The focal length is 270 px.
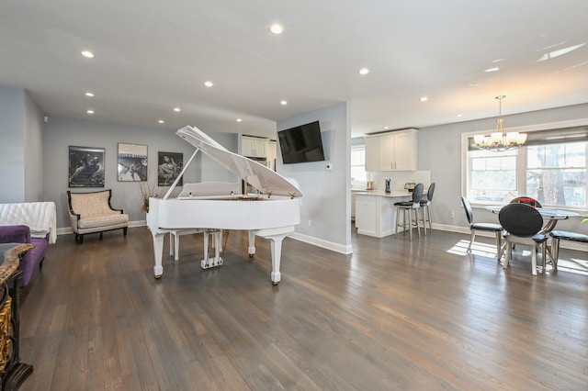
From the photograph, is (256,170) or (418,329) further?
(256,170)

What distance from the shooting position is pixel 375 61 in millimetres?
2811

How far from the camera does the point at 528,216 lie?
329cm

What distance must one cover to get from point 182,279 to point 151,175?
14.1 ft

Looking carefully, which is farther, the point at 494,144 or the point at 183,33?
the point at 494,144

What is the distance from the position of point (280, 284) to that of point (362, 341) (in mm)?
1239

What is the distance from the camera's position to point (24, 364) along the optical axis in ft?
4.68

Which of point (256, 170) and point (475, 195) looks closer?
point (256, 170)

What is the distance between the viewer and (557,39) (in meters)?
2.32

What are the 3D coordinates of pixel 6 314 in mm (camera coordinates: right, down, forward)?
(-1260, 522, 1193)

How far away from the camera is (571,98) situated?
4.08m

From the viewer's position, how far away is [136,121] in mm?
5840

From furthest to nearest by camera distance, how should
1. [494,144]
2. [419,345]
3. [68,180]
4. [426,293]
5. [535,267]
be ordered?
[68,180], [494,144], [535,267], [426,293], [419,345]

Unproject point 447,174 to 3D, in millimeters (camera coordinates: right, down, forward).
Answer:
(3458, -465, 6113)

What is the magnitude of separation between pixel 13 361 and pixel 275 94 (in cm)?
359

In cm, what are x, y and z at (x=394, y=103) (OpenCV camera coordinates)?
(162, -149, 439)

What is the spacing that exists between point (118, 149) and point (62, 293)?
426cm

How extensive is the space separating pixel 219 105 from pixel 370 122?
320cm

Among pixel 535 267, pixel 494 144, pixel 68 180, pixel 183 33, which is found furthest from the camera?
pixel 68 180

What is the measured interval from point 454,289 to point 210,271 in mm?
2775

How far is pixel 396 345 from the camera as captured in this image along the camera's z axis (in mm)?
1882

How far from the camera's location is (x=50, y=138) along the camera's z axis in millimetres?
5422

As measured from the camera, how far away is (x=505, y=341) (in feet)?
6.32
